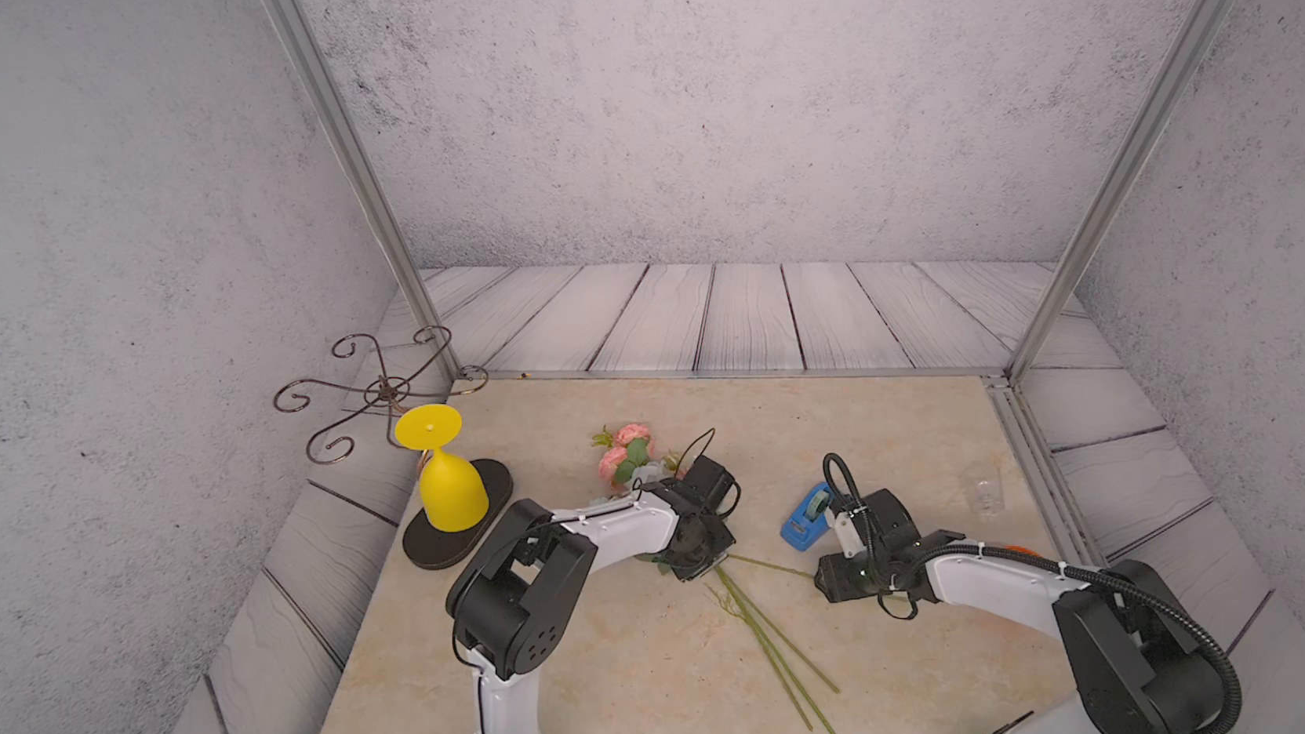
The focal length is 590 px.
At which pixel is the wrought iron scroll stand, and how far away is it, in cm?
(387, 390), 77.4 cm
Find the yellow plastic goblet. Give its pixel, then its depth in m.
(451, 492), 0.770 m
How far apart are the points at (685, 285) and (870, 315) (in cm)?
37.2
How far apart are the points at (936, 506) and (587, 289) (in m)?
0.748
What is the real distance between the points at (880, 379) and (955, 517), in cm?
34.1
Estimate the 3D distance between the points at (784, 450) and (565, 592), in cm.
67.3
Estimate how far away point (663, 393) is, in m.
1.212
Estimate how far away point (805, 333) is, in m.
1.209
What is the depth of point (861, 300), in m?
1.149
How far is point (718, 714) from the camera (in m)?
0.817
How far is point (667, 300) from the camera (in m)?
1.139
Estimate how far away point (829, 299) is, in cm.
114.8
